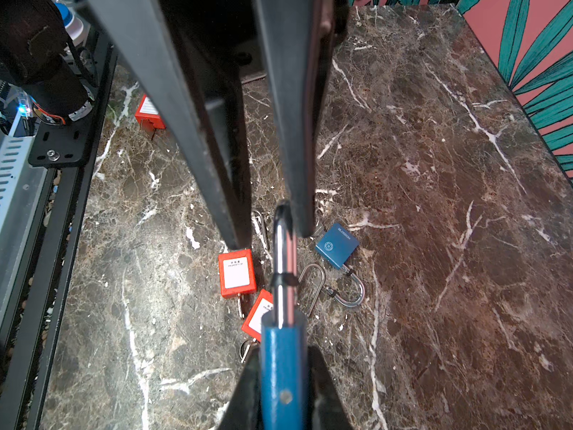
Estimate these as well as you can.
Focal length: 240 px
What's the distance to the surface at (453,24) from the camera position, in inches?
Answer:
About 21.1 inches.
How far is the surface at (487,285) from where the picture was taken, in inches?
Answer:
About 12.2 inches.
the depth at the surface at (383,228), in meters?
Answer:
About 0.331 meters.
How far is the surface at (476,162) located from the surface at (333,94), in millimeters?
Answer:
About 250 millimeters.
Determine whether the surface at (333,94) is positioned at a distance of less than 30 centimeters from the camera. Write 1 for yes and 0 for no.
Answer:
0
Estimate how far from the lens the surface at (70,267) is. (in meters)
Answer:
About 0.282 meters.
